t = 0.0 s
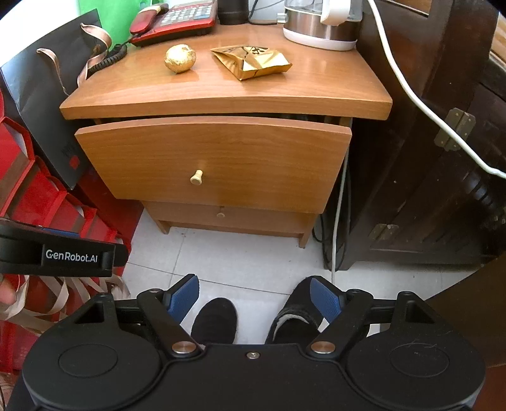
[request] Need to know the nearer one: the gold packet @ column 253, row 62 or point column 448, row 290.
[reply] the gold packet @ column 253, row 62
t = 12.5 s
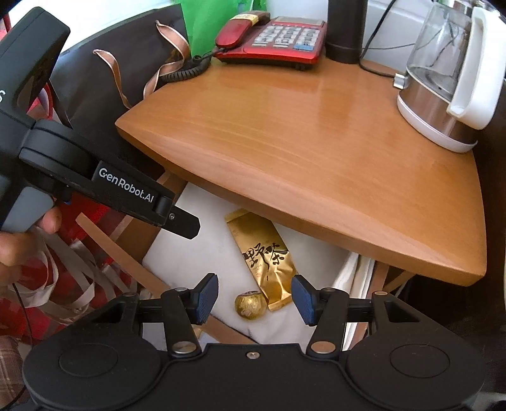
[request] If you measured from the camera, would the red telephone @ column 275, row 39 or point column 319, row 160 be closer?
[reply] point column 319, row 160
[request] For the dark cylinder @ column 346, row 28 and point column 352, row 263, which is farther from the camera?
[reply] the dark cylinder @ column 346, row 28
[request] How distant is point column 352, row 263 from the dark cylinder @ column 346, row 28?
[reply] 39.9 cm
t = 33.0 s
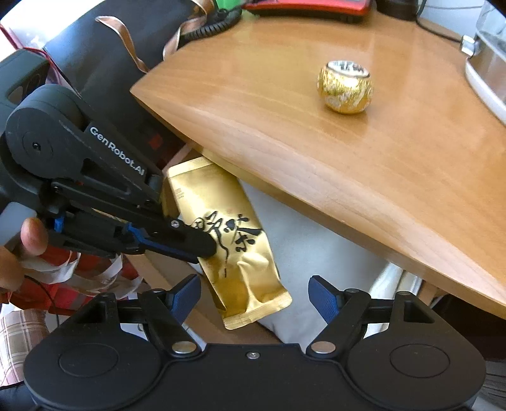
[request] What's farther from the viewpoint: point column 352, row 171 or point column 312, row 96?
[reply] point column 312, row 96
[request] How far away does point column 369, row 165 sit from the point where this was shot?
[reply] 12.6 cm
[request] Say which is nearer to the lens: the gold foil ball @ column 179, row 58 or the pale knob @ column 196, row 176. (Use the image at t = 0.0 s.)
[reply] the gold foil ball
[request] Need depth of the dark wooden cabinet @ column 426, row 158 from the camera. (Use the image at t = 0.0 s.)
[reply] 25.0 cm
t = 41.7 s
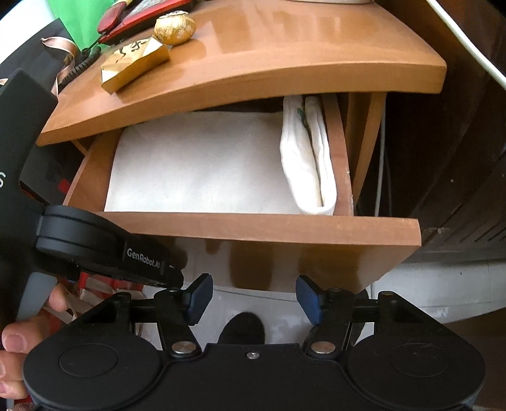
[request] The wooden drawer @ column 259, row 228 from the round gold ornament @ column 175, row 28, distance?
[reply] 19.3 cm
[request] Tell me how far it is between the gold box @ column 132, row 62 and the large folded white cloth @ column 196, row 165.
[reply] 16.9 cm
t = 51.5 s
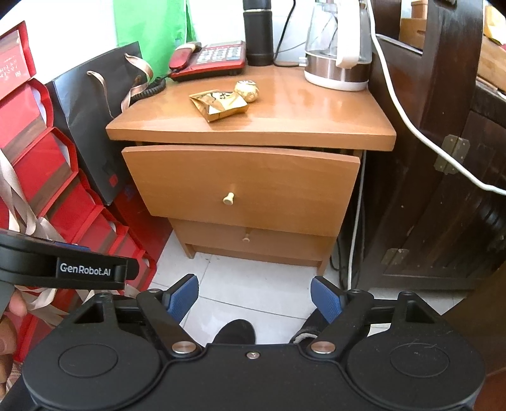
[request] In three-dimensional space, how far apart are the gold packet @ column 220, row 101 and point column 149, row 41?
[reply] 50.7 cm
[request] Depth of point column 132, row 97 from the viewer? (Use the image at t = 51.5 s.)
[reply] 42.2 cm
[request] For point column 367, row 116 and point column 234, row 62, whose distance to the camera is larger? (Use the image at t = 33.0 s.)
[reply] point column 234, row 62
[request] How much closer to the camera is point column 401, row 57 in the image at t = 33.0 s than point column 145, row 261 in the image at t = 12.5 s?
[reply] 17.7 cm
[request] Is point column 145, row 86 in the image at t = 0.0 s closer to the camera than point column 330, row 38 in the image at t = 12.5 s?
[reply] yes
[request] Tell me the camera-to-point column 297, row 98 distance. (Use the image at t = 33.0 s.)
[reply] 15.7 cm
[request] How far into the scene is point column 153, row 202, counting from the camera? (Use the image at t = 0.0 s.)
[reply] 50.5 cm
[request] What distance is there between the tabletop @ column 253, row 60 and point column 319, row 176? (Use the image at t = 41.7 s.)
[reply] 10.1 cm
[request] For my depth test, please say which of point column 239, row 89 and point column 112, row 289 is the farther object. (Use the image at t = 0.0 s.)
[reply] point column 112, row 289
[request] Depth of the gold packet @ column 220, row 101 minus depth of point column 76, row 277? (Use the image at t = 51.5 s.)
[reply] 22.3 cm
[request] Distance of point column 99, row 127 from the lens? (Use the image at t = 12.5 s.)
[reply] 29.8 cm
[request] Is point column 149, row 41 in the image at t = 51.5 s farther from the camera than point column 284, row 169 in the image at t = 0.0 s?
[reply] yes
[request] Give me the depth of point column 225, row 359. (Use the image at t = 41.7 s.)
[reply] 5.2 cm
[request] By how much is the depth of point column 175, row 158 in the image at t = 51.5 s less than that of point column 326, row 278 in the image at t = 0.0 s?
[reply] 26.3 cm
